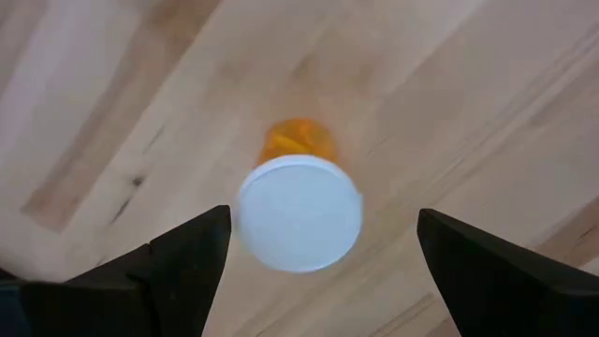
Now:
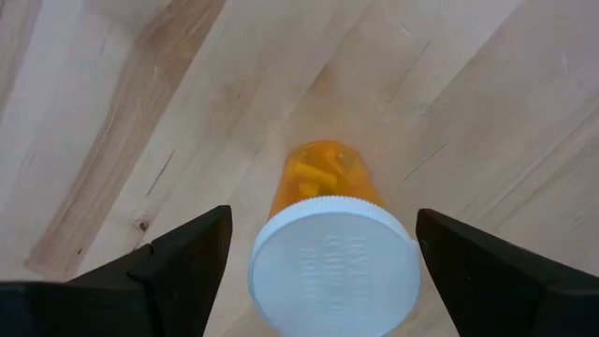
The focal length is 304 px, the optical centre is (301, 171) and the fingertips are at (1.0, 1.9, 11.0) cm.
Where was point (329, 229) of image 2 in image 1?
[299, 177]
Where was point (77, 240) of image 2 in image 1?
[73, 192]
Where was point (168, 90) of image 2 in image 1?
[170, 62]
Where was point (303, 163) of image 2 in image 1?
[282, 135]
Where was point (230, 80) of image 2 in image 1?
[224, 60]
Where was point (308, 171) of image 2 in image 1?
[285, 142]
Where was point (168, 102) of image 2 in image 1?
[169, 73]
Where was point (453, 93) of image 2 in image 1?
[408, 88]
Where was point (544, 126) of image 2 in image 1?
[477, 121]
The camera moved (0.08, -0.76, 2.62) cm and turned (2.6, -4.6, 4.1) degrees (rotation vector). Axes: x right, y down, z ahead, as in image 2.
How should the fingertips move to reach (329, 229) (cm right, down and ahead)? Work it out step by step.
Same point in image 1: (299, 177)
Lens distortion: small
Corrected for the turn = (299, 177) rotated by (-2.6, 4.6, -4.1) degrees = (324, 190)
Shift in y = 190 - 229 = -39 px
Pixels from centre = 190 - 171 = 19 px
Depth = (focal length * move down - pixels from centre * move ahead) / shift = (304 * (-0.76) - 19 * 2.62) / (-39) = (-231.04 - 49.78) / (-39) = -280.82 / (-39) = 7.2 cm
Right of the camera = (x - centre x) * depth / focal length = (329 - 301) * 7.2 / 304 = 0.7 cm
Down from the camera = (y - centre y) * depth / focal length = (229 - 171) * 7.2 / 304 = 1.4 cm
Offset = (right, down, depth) - fingertips = (0.7, 1.4, 7.2) - (1.0, 1.9, 11.0) = (-0.3, -0.5, -3.8) cm
Between the fingers? maybe
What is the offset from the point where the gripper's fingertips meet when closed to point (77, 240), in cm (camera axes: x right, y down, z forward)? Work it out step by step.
Same point in image 1: (73, 192)
Lens distortion: small
Corrected for the turn = (73, 192) rotated by (-2.6, 4.6, -4.1) degrees = (110, 219)
Shift in x = 110 - 77 = 33 px
Pixels from centre = 110 - 301 = -191 px
Depth = (focal length * move right - pixels from centre * move ahead) / shift = (304 * 0.08 - (-191) * 2.62) / 33 = (24.32 - (-500.42)) / 33 = 524.74 / 33 = 15.9 cm
Right of the camera: about -11.9 cm
Down from the camera: about 3.7 cm
Offset = (right, down, depth) - fingertips = (-11.9, 3.7, 15.9) - (1.0, 1.9, 11.0) = (-12.9, 1.8, 4.9) cm
Between the fingers? no
